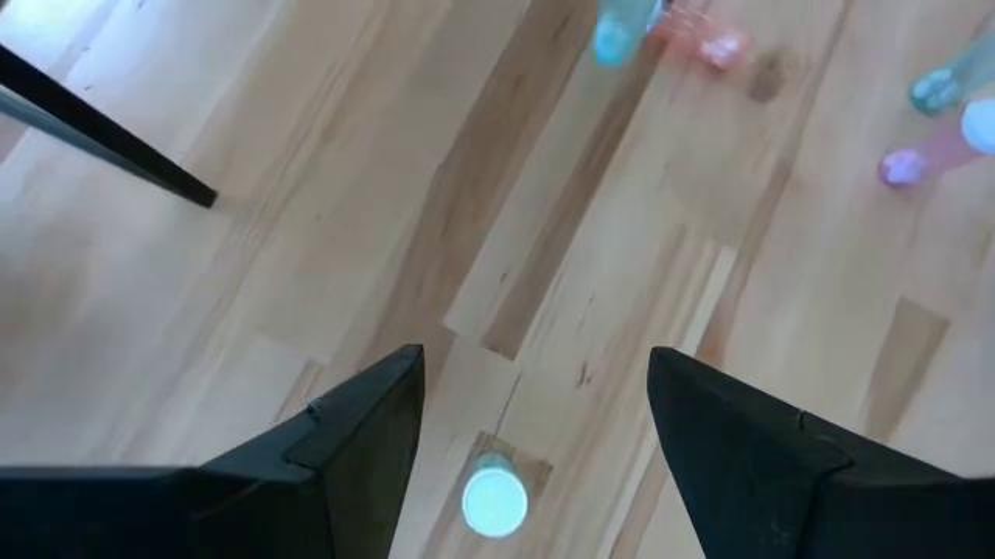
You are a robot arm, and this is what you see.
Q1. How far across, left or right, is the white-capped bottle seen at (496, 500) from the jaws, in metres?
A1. left by 0.012 metres

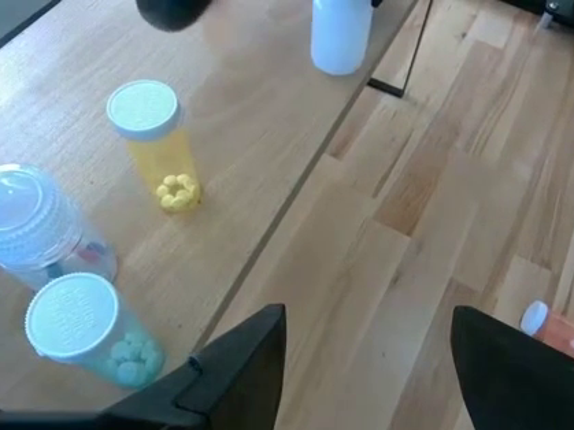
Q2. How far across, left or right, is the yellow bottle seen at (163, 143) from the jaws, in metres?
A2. left by 0.079 metres

